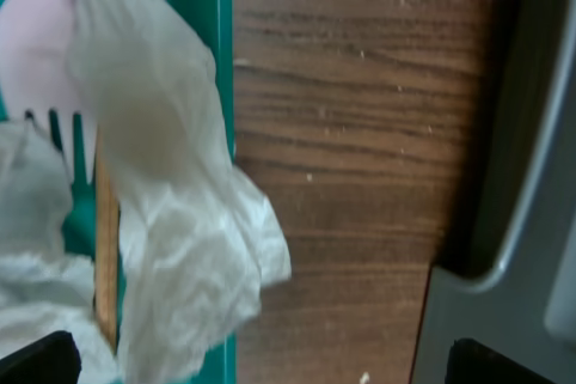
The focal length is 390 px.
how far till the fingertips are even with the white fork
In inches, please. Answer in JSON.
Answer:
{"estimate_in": 1.6}
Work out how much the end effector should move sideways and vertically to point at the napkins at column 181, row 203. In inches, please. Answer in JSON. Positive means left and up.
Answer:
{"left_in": 0.9, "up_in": 1.1}
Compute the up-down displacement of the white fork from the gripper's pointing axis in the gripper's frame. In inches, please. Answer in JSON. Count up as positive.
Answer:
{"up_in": 2.5}
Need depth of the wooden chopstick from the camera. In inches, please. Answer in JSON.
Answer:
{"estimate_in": 5.2}
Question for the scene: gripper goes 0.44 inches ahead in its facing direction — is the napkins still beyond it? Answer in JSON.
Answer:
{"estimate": true}
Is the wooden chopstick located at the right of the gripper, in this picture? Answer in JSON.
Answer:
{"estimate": false}
